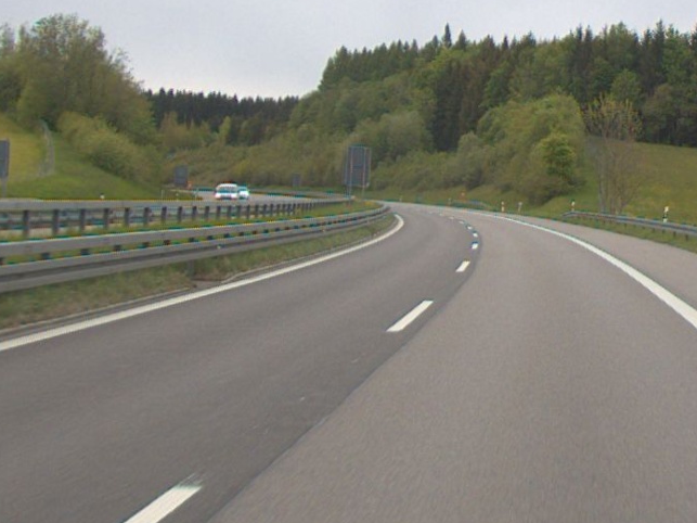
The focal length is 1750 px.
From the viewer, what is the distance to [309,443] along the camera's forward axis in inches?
442

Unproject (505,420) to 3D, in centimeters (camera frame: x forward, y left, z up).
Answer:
(1213, -109, -105)

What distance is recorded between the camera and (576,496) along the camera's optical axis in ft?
29.5

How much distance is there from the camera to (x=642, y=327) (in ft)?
68.3

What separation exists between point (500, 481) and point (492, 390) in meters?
4.44

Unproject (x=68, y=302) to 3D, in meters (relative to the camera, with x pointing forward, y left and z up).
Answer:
(23.50, 3.57, -0.50)

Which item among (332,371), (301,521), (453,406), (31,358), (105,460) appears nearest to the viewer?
(301,521)

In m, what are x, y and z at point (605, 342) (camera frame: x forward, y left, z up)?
(18.47, -2.72, -0.82)

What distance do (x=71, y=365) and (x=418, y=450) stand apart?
6589mm

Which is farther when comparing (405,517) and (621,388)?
(621,388)

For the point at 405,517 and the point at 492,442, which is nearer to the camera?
the point at 405,517

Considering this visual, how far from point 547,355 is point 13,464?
24.7 feet

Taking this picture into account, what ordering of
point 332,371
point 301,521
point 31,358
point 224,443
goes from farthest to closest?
point 31,358 → point 332,371 → point 224,443 → point 301,521

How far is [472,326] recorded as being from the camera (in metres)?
21.2

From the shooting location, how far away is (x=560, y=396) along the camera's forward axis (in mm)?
13436

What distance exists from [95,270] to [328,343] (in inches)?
323

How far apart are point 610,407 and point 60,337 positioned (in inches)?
338

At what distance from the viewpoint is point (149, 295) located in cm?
2726

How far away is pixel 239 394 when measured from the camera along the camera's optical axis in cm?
1390

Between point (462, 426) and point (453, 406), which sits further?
point (453, 406)

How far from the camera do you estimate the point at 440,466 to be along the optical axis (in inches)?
395

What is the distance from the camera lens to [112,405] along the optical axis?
43.7 feet

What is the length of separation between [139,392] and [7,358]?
3331 mm
